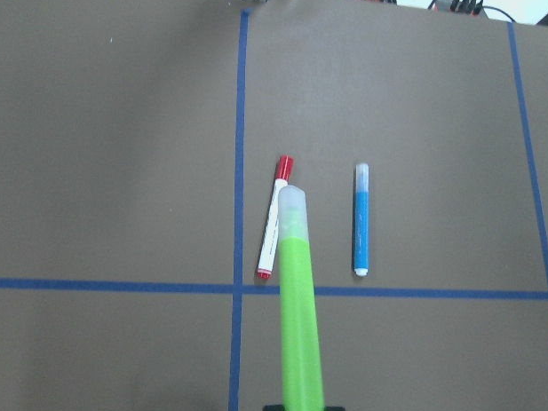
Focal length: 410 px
Q: closer to camera: the spot at x=329, y=22 or the spot at x=469, y=266?
A: Looking at the spot at x=329, y=22 and the spot at x=469, y=266, what sits nearer the lens is the spot at x=469, y=266.
Q: Estimate the true distance between the spot at x=210, y=134 and the spot at x=469, y=266.
A: A straight line from the spot at x=210, y=134 to the spot at x=469, y=266 would be 13.9 inches long.
Q: How far are the spot at x=290, y=137 and the spot at x=272, y=83 from each other?
A: In the real scene, the spot at x=290, y=137 and the spot at x=272, y=83 are separated by 3.1 inches, point to point.
Q: Range to the spot at x=290, y=137?
A: Seen from the camera, the spot at x=290, y=137 lies at a depth of 20.4 inches.
Q: The spot at x=537, y=209 farther than the spot at x=96, y=156 by?
A: The distance from the camera to the spot at x=537, y=209 exceeds that to the spot at x=96, y=156 by 2.9 inches.
Q: what depth is the spot at x=210, y=134 at
A: The scene depth at the spot at x=210, y=134 is 19.7 inches.
Q: Report the depth value at the spot at x=272, y=83.
A: From the lens, the spot at x=272, y=83 is about 21.2 inches away.
